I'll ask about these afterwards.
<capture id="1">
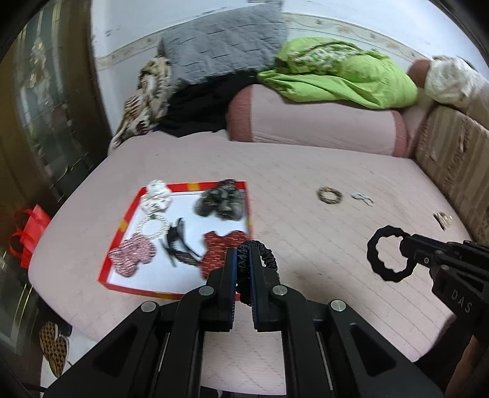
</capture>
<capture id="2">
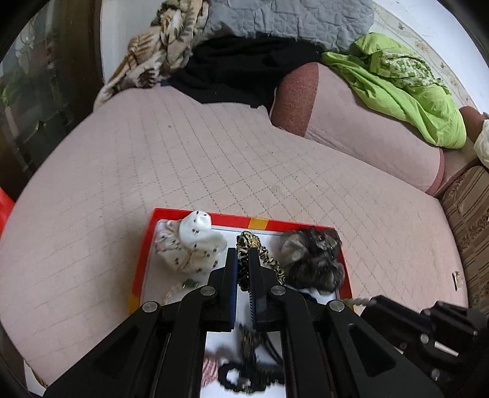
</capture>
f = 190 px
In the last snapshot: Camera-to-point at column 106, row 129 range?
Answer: 345 millimetres.
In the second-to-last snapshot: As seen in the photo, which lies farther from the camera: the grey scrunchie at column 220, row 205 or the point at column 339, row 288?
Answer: The grey scrunchie at column 220, row 205.
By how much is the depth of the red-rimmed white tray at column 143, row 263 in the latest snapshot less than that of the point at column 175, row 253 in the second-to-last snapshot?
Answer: 93 millimetres.
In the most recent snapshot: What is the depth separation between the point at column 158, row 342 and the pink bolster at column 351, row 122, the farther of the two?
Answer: 390 millimetres.
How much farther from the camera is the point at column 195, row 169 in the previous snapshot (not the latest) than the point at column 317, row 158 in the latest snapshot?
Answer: 108 millimetres.
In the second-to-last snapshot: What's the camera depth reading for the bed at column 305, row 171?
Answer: 512 millimetres.
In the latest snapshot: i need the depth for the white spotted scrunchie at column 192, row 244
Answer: 187 millimetres.
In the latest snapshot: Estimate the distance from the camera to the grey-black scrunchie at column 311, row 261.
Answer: 199 millimetres.
